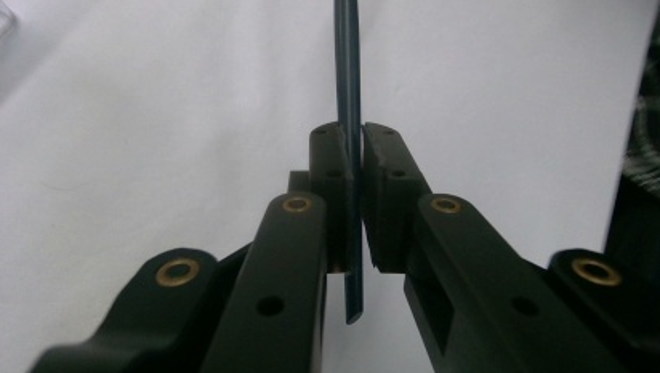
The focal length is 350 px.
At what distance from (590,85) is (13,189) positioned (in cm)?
29.6

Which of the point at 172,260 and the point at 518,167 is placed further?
the point at 518,167

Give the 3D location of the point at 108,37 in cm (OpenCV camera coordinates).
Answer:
(-10.6, -7.1, 16.4)

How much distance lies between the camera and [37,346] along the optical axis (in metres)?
0.125

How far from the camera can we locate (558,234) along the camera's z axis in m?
0.172

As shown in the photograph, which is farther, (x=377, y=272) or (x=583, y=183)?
(x=583, y=183)

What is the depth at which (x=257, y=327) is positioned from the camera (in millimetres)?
51

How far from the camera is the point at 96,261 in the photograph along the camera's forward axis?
0.447 ft

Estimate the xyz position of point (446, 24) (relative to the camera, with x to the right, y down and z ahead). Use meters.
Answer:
(0.067, -0.094, 0.200)

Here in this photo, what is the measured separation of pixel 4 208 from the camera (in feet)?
0.448

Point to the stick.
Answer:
(350,82)

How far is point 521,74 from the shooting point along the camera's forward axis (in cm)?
19.8

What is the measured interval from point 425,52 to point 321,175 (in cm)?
13.7

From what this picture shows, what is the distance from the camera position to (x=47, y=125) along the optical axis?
5.84 inches

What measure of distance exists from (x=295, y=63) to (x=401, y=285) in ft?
0.391

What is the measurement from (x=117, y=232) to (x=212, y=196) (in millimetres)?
39

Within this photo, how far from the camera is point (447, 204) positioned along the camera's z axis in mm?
83

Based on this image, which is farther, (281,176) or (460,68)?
(460,68)
